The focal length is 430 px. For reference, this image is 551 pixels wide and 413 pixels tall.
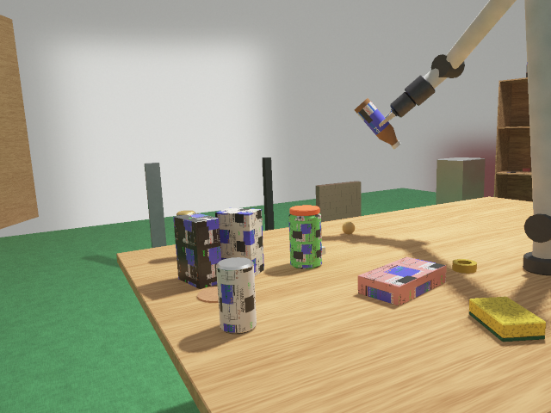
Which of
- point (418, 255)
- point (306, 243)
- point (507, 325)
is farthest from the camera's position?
point (418, 255)

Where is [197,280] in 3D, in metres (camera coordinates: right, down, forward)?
(-0.178, 0.170, 0.987)

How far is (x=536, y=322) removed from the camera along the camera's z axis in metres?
0.69

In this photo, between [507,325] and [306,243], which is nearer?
[507,325]

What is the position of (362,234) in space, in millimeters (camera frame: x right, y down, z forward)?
(290, 93, 1437)

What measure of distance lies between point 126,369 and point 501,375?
1.65 metres

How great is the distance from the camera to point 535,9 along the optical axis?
3.079 feet

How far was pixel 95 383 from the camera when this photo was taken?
176.4cm

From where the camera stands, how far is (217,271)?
2.465 feet

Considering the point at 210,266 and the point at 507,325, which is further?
the point at 210,266

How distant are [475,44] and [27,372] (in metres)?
2.10

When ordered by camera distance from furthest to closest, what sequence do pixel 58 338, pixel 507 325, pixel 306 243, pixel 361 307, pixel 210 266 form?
pixel 58 338
pixel 306 243
pixel 210 266
pixel 361 307
pixel 507 325

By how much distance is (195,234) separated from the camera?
3.158 ft

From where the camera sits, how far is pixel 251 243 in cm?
103.6

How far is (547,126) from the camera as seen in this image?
3.133 feet

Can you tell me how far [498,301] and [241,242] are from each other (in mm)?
556

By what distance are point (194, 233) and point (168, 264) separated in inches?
10.47

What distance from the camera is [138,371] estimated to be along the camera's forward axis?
184.2cm

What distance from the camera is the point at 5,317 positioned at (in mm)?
2466

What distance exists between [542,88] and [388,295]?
0.57m

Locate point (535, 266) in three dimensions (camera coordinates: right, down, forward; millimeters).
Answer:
(594, 137, 989)

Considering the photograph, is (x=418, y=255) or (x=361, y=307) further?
(x=418, y=255)

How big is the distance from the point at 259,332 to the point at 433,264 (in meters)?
0.44
